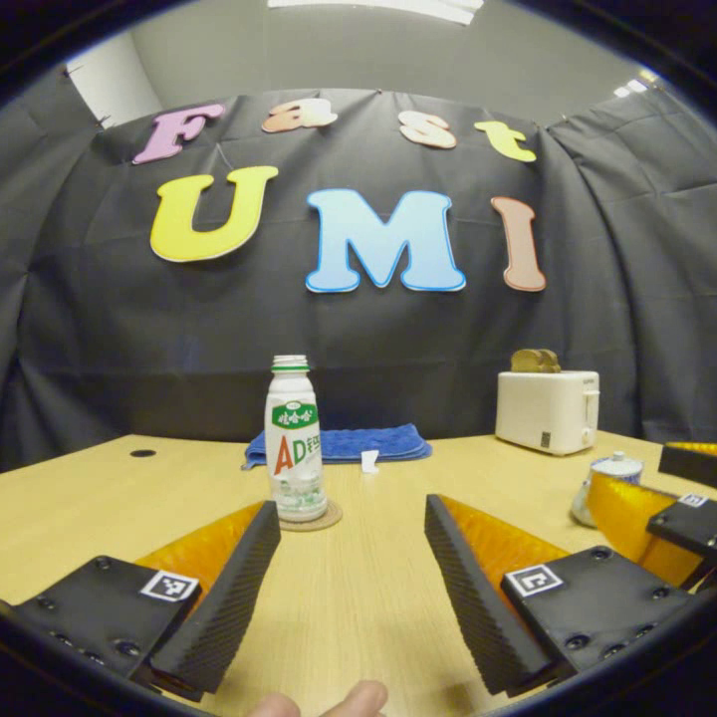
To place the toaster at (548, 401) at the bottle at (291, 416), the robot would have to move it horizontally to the left in the image.
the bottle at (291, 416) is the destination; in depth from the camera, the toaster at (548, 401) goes closer
